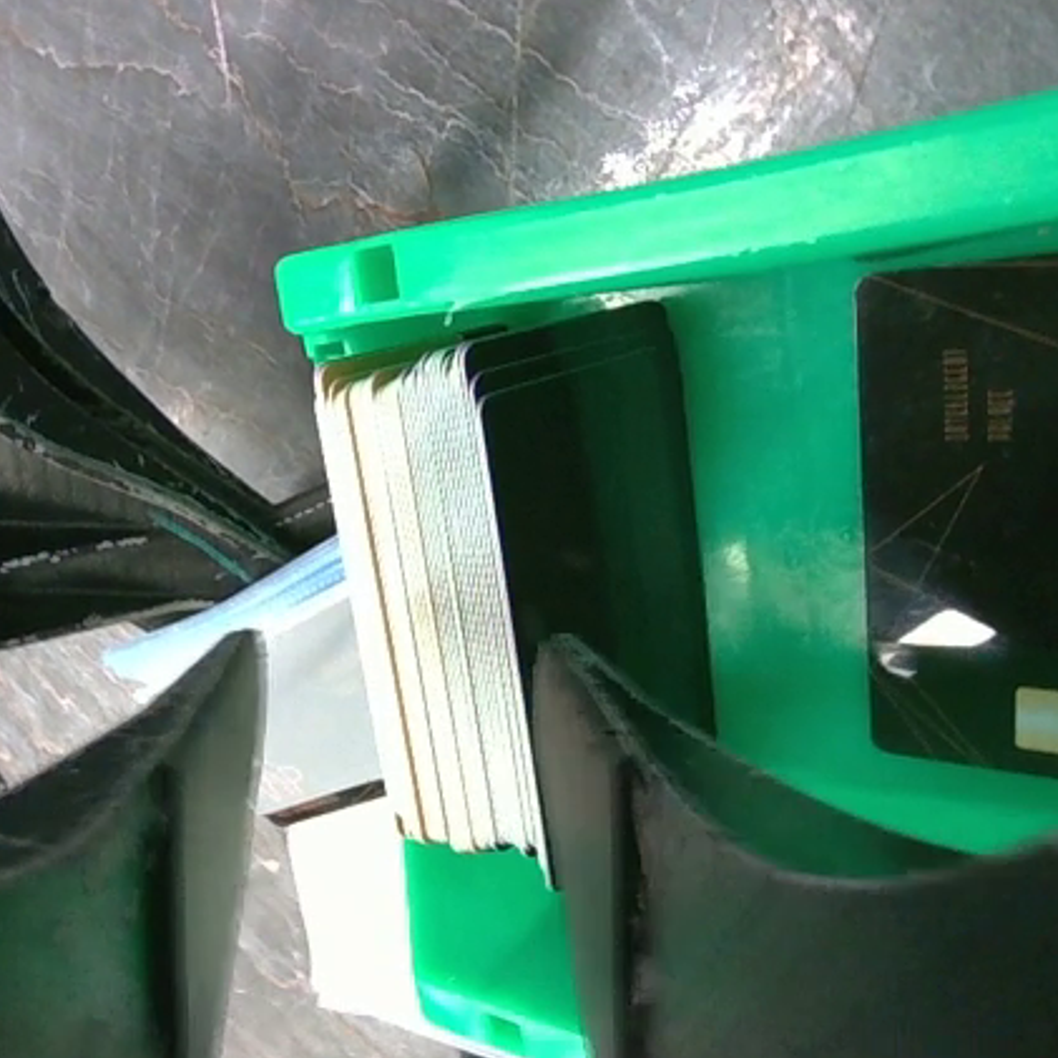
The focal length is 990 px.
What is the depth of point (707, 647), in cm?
19.1
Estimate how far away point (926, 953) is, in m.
0.048
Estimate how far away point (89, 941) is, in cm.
7.4
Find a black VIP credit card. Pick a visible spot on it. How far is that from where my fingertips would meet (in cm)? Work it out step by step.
Where the fingertips would meet: pixel (396, 652), depth ≈ 14.9 cm
Black VIP credit card: pixel (1036, 393), depth ≈ 14.7 cm
Forward = object depth - fingertip depth = 14.7 - 14.9 = -0.2 cm
Right of the fingertips ≈ 9.7 cm
Down from the fingertips ≈ -3.9 cm
Distance = sqrt(forward^2 + right^2 + down^2) = sqrt((-0.2)^2 + 9.7^2 + (-3.9)^2) = 10.5 cm
